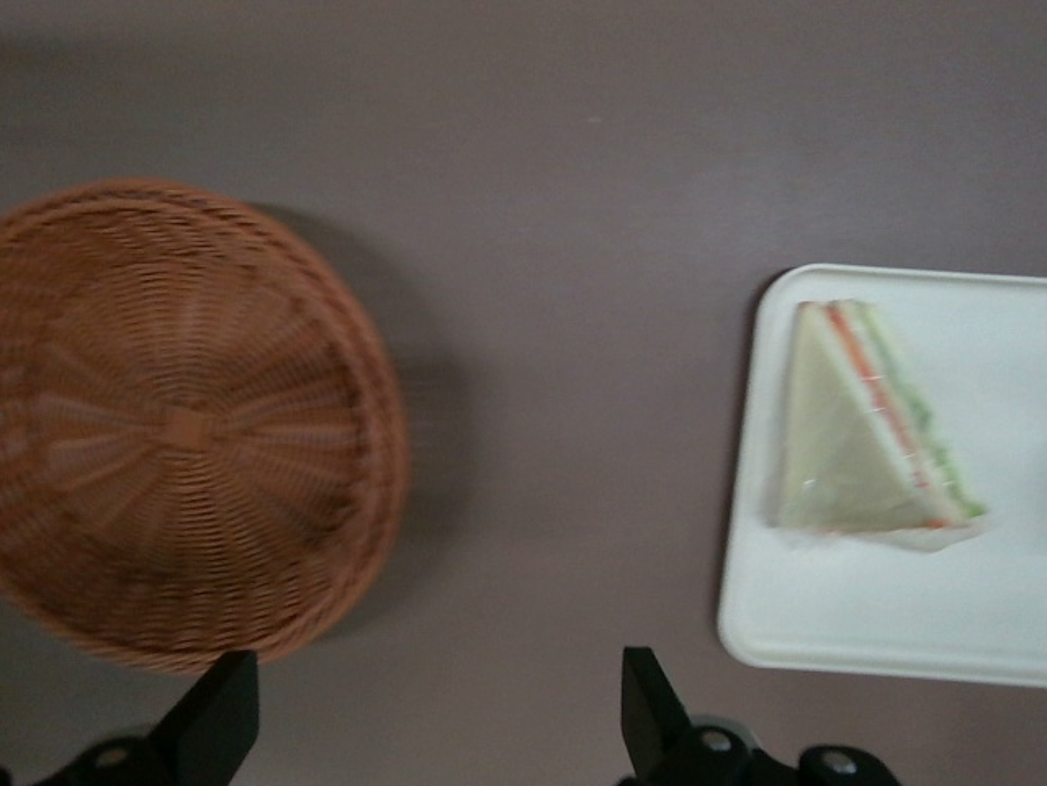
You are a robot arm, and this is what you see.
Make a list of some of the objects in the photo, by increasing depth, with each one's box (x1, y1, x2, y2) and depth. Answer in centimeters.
- wrapped sandwich: [780, 300, 985, 550], 35.8 cm
- brown wicker basket: [0, 180, 407, 671], 41.4 cm
- white tray: [720, 265, 1047, 686], 41.9 cm

